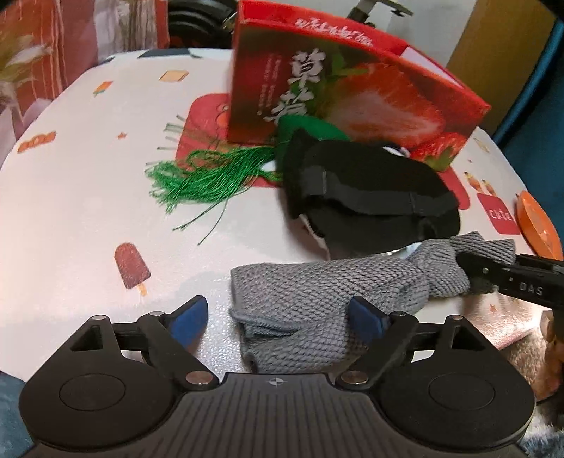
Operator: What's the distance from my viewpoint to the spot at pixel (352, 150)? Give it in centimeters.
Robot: Maybe 19.1 cm.
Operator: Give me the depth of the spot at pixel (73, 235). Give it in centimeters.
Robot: Around 16.8 cm.
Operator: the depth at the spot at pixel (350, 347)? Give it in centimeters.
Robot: About 13.2 cm.
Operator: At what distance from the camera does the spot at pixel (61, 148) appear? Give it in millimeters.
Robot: About 213 mm.
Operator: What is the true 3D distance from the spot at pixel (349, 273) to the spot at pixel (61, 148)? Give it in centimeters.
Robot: Straight line: 32.4 cm.
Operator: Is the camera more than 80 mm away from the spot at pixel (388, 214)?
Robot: Yes.
